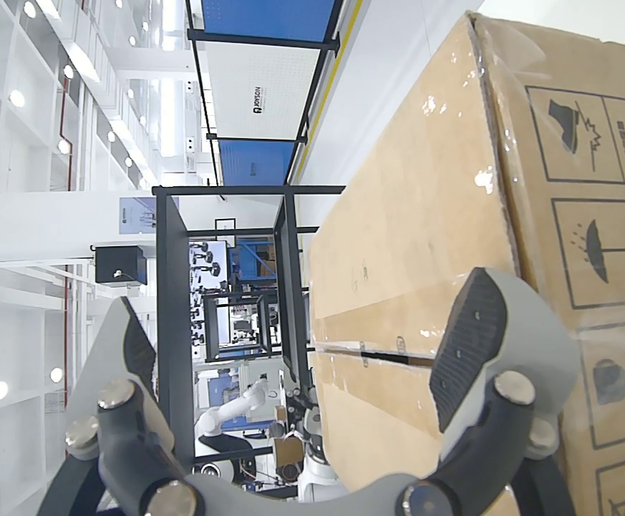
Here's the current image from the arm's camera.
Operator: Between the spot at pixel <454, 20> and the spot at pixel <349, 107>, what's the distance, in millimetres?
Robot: Approximately 1326 millimetres
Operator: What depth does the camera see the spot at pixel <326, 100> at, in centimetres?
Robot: Approximately 325.6 centimetres
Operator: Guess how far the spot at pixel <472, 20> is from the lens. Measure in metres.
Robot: Approximately 0.119 metres
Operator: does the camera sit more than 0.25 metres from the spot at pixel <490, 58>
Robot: No
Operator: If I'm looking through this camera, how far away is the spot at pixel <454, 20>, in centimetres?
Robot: Approximately 136.6 centimetres
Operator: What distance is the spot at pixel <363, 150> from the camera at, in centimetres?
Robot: Approximately 242.5 centimetres
